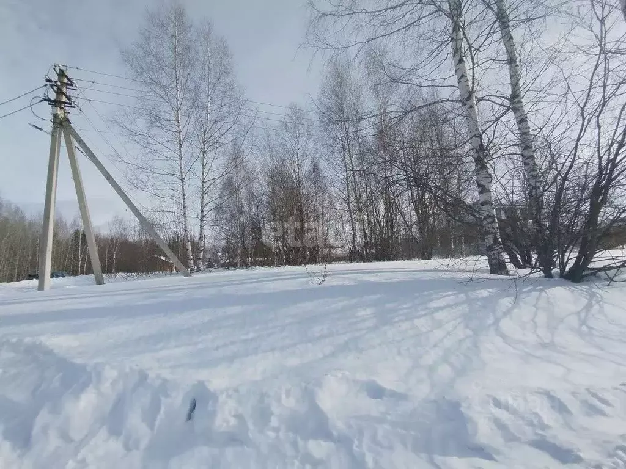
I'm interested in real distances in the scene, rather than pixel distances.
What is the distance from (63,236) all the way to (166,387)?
48106 mm

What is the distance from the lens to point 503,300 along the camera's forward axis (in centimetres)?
407

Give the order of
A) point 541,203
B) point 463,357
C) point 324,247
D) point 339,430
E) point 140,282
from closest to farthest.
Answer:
point 339,430, point 463,357, point 541,203, point 140,282, point 324,247

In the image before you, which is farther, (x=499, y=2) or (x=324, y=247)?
(x=324, y=247)

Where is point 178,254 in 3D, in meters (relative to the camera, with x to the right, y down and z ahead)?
(-9.67, 1.43, 21.56)

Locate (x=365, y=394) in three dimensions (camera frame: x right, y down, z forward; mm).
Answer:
(424, 1282, 2400)

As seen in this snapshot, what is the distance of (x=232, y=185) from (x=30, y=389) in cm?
1607

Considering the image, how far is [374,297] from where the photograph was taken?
4.10 meters

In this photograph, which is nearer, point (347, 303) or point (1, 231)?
point (347, 303)

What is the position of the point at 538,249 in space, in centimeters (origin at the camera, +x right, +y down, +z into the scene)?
(405, 27, 539)

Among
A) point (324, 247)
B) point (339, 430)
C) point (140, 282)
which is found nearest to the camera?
point (339, 430)

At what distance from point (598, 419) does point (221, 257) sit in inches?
821

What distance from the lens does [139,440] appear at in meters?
2.08

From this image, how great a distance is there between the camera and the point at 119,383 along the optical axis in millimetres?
2482

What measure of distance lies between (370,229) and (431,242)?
3.49m

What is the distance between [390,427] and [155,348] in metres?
2.30

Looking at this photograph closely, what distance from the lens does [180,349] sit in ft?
9.73

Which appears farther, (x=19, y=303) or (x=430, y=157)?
(x=430, y=157)

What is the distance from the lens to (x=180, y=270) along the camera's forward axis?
8.84 metres

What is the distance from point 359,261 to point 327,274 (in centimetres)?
1199

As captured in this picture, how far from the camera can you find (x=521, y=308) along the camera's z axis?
3.89 metres

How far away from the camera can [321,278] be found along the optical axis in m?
5.22

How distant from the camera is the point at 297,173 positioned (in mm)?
19016
